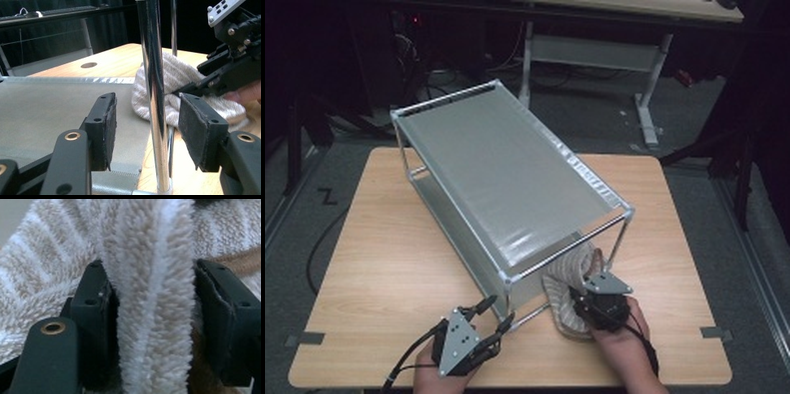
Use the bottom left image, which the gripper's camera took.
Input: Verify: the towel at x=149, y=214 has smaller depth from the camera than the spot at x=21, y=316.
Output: Yes
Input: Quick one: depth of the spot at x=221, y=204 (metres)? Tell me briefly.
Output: Relative to the camera, the spot at x=221, y=204 sits at a depth of 0.110 metres.
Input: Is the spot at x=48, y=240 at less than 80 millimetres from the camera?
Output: No
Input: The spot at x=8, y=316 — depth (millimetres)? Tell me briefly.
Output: Measured from the camera, the spot at x=8, y=316 is 95 millimetres away.
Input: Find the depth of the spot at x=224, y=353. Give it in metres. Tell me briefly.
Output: The spot at x=224, y=353 is at a depth of 0.077 metres.
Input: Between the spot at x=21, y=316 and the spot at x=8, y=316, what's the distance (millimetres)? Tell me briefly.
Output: distance from the spot at x=21, y=316 to the spot at x=8, y=316 is roughly 5 millimetres
